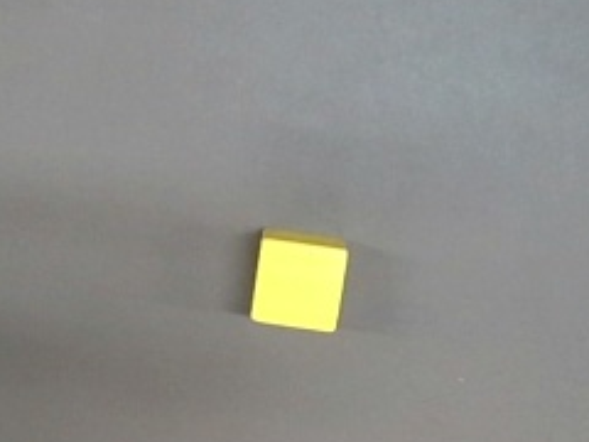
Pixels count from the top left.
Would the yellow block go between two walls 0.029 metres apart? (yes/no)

no

